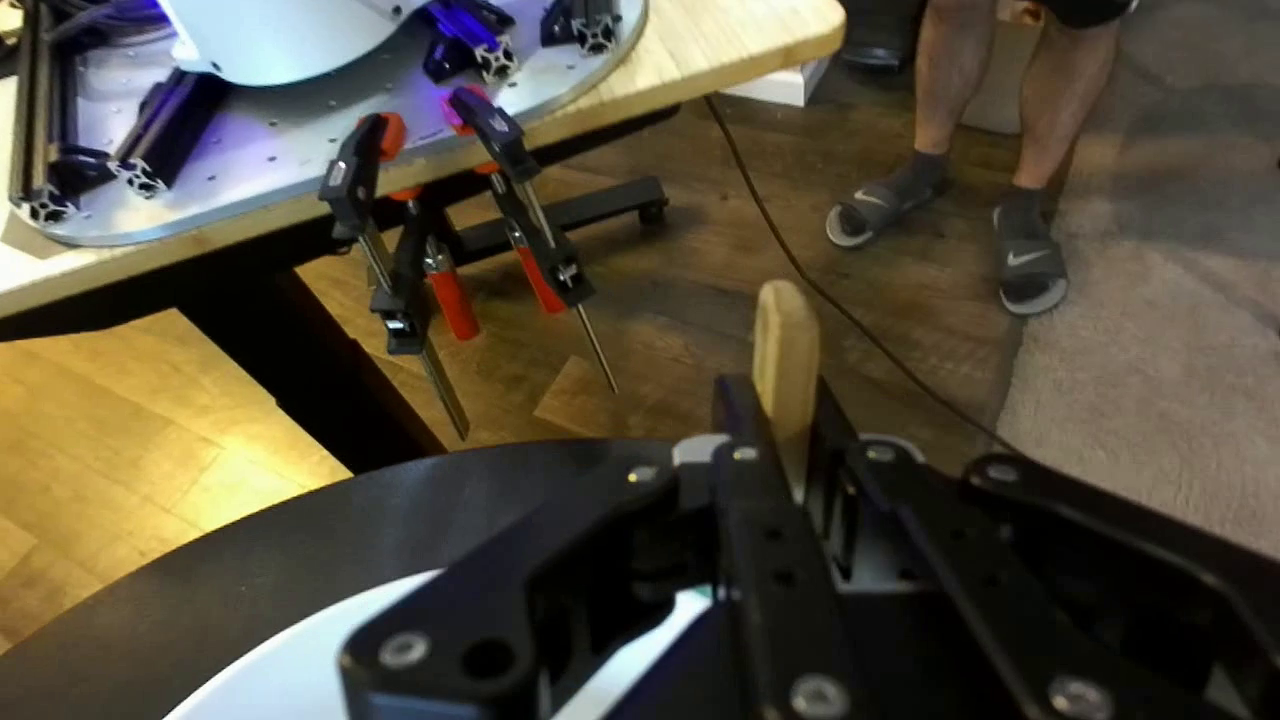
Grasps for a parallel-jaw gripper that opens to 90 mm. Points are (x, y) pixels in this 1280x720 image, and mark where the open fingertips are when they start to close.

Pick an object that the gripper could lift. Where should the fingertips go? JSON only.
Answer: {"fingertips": [[312, 216], [410, 192]]}

